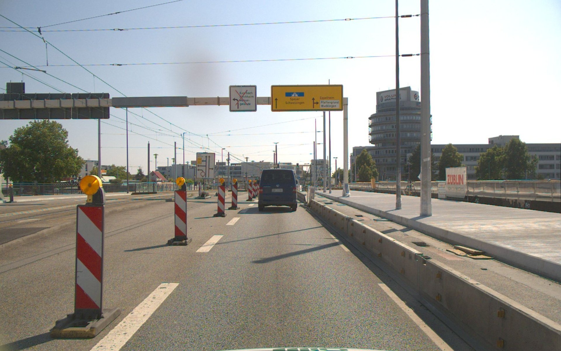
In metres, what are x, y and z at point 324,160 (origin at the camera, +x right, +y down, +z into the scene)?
(4.96, -1.47, 59.25)

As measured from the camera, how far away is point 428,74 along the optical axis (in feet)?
56.0

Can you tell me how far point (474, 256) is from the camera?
9.80m

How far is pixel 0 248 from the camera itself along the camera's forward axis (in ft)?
30.1

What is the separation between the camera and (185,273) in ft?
24.4

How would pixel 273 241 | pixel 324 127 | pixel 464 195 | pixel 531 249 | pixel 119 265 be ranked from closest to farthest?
pixel 119 265 < pixel 531 249 < pixel 273 241 < pixel 464 195 < pixel 324 127

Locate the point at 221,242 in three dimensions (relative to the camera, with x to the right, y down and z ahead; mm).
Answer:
(-1511, 1572, 11110)

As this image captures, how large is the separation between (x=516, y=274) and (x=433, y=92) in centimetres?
992

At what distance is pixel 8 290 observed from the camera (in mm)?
6303

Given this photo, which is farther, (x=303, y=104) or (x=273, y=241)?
(x=303, y=104)

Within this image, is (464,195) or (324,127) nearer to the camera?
(464,195)

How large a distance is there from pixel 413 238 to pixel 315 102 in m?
26.9

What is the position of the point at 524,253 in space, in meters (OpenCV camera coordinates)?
(4.48, 1.43, 8.82)

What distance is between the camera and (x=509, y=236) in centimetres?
1087

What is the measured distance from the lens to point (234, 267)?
8.03 m

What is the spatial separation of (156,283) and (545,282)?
5931mm

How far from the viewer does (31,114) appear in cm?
3907

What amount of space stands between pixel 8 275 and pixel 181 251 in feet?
11.2

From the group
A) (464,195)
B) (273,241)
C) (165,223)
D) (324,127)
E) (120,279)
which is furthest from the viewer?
(324,127)

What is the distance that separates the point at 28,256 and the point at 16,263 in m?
0.60

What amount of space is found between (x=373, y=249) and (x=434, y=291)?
3.34 meters

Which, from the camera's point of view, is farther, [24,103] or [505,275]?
[24,103]

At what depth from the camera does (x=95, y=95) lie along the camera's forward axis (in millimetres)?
39030
